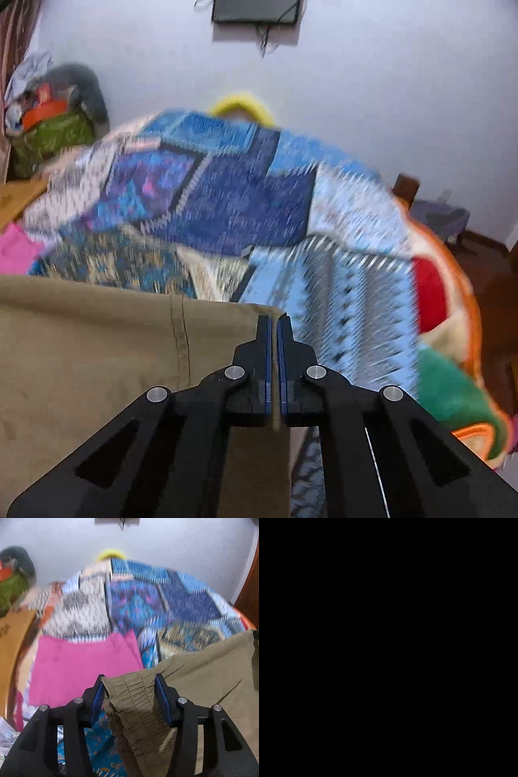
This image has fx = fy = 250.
Q: Could you estimate how far the spot at pixel (352, 219) is from the camera?
A: 0.282 meters.
Q: does the camera sit more than 0.4 meters from the colourful blanket at (449, 351)
A: No.
Q: I want to know how far the spot at pixel (238, 195) is from the camera.
A: 0.370 meters.
